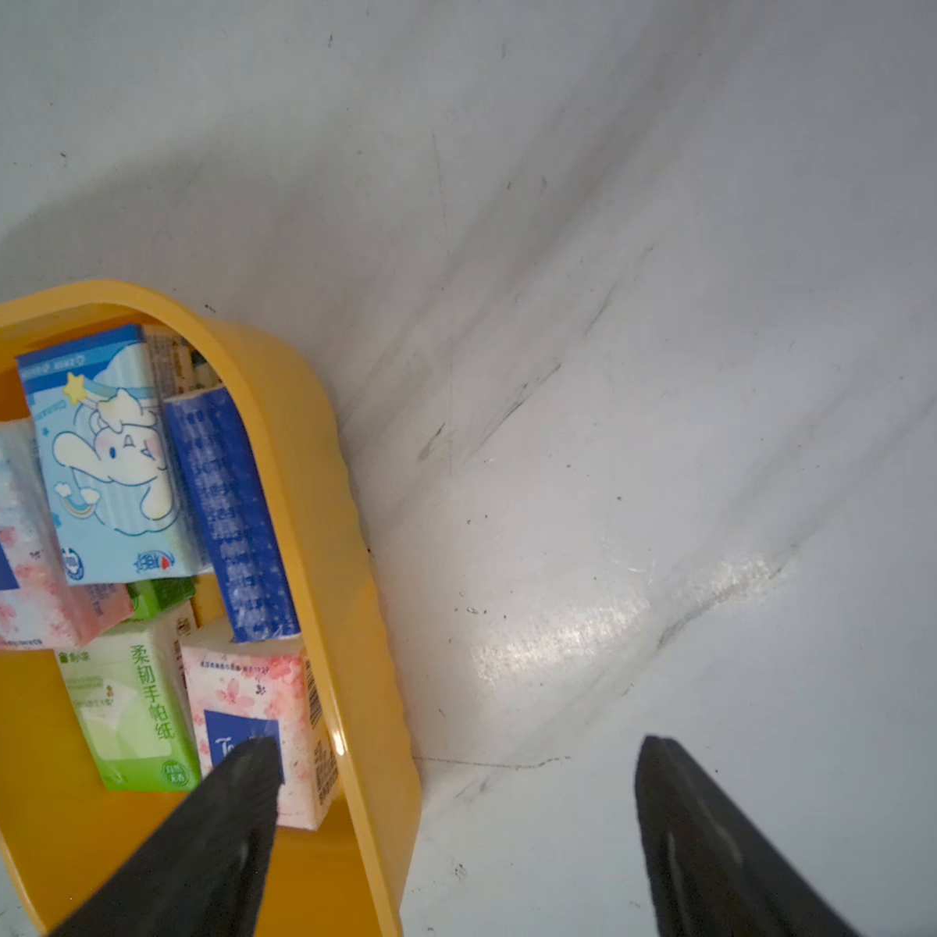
How far in front of the tool tip does the boxed green packet at (126, 685) sit along the tool axis, ignoring sideways offset? -> 0.092 meters
To grab the boxed green packet at (126, 685), do I steer left or right? -> Left
